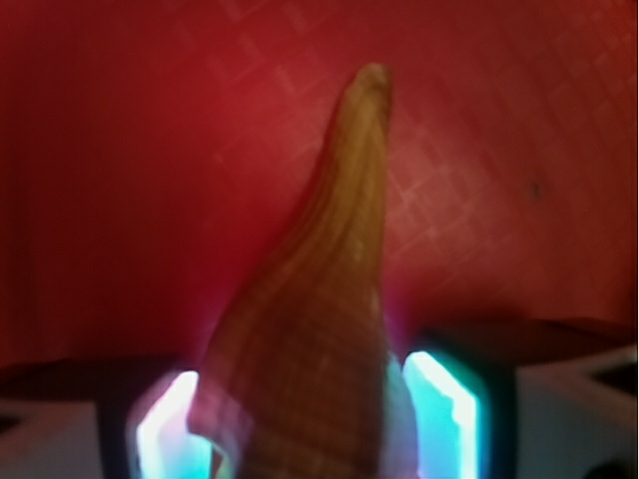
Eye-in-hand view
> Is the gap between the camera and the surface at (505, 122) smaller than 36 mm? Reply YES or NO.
NO.
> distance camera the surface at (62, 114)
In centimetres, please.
6.1
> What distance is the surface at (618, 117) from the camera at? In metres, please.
0.068
